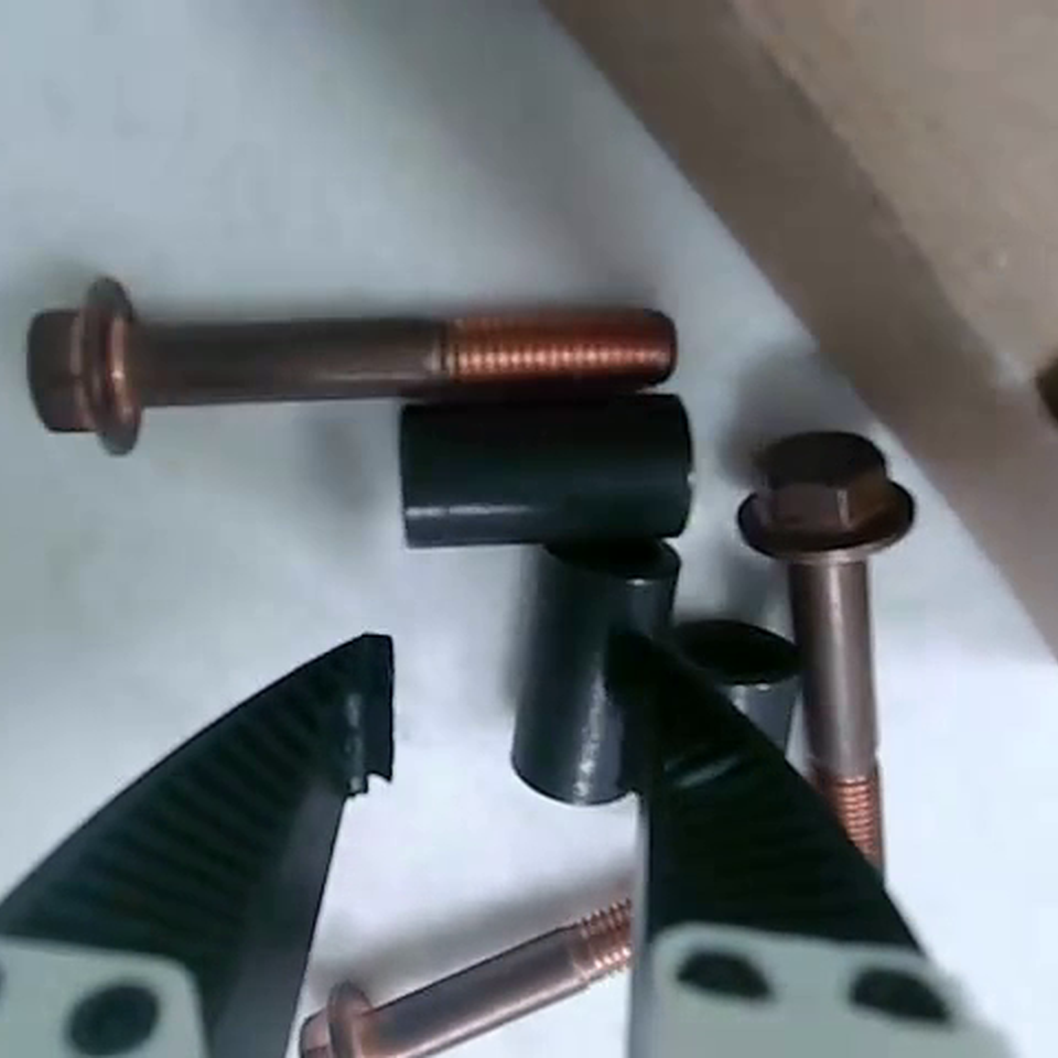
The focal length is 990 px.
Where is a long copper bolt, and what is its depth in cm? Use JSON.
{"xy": [342, 364], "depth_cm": 11.0}
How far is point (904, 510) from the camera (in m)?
0.114
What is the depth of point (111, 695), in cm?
13.8
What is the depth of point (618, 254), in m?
0.113
